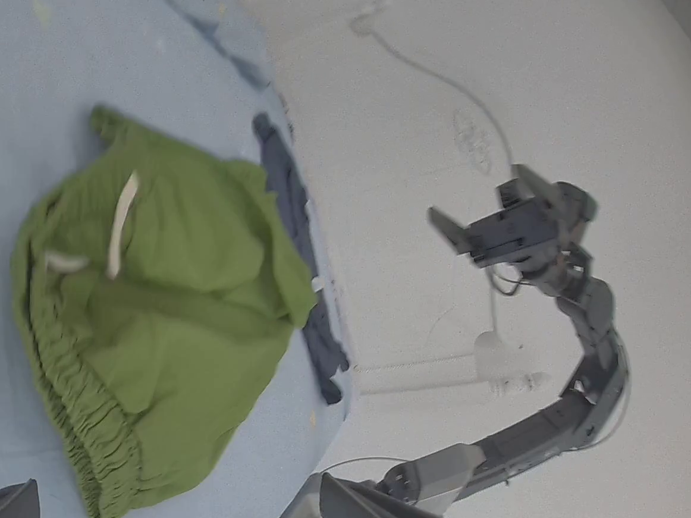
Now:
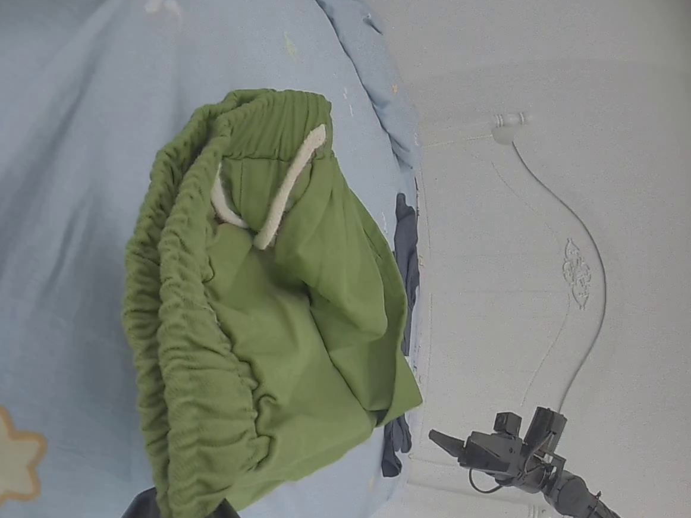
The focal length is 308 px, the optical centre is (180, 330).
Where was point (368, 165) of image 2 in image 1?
[199, 97]
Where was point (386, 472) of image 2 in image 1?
[329, 400]
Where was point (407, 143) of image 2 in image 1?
[254, 60]
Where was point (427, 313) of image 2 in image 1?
[328, 225]
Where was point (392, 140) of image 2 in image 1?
[236, 62]
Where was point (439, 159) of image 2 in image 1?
[300, 67]
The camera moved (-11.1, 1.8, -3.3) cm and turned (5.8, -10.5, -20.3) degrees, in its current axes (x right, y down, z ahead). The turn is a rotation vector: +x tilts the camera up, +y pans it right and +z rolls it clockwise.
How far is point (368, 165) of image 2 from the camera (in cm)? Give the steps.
Match in image 1: (199, 97)
Lens distortion: too large to triangulate
Depth ≈ 44.3 cm
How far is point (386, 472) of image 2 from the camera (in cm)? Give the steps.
Match in image 1: (329, 400)
Lens distortion: too large to triangulate
Depth ≈ 53.2 cm
